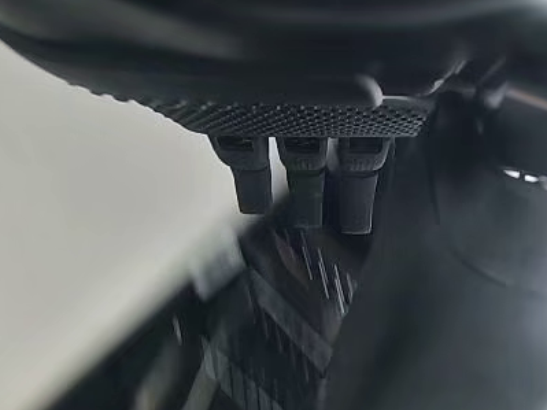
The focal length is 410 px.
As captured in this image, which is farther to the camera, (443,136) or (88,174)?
(88,174)

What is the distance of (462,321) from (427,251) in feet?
0.044

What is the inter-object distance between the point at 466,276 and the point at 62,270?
48.9 cm

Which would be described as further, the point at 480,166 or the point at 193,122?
the point at 193,122

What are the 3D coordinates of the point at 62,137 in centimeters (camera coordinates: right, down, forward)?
(-18.6, -6.1, 41.5)

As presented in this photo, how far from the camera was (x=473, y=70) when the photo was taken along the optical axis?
56mm

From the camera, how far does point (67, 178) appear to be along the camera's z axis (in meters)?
0.433

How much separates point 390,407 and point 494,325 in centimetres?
2.7

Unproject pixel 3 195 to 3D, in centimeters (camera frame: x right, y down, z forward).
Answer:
(-25.1, -0.9, 44.9)

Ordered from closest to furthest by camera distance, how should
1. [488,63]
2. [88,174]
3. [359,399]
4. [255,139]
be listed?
[488,63] < [359,399] < [255,139] < [88,174]

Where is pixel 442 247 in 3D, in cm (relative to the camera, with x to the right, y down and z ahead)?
(2.7, 0.7, 6.4)

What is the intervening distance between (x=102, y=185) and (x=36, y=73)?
108 mm

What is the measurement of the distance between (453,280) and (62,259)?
47.8 centimetres

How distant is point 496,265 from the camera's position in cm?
6.0

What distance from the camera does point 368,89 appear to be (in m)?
0.061

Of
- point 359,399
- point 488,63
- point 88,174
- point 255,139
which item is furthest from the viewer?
point 88,174

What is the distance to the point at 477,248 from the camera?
0.061 m

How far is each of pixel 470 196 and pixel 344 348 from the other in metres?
0.043

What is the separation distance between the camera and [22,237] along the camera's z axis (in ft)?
1.538

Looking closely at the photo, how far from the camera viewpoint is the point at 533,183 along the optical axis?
0.056 metres

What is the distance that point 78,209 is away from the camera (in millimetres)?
447

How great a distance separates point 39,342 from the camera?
52.8cm

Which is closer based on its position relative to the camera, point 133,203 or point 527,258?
point 527,258
